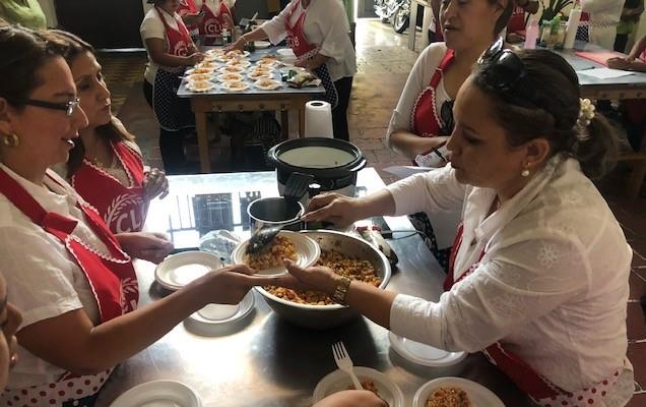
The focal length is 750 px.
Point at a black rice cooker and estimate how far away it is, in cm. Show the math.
Location: (319, 163)
Edge pixels: (267, 155), (365, 166)
Size in pixels = √((365 - 267)² + (166 - 155)²) = 99 px
Actual size ≈ 28.9 cm
Depth = focal length × actual size / size in pixels = 750 × 28.9 / 99 = 218.9 cm
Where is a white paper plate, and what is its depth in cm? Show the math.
Location: (300, 246)
Edge pixels: (231, 258), (320, 248)
Size in pixels = √((320 - 231)² + (258 - 248)²) = 90 px
Actual size ≈ 22.7 cm
Depth = focal length × actual size / size in pixels = 750 × 22.7 / 90 = 189.2 cm
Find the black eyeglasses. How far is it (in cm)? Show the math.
Location: (52, 105)
Edge pixels: (11, 101), (77, 107)
Size in pixels = √((77 - 11)² + (107 - 101)²) = 66 px
Actual size ≈ 14.2 cm
Depth = focal length × actual size / size in pixels = 750 × 14.2 / 66 = 161.4 cm
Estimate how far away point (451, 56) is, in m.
2.351
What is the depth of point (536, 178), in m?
1.607
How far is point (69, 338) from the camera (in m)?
1.513
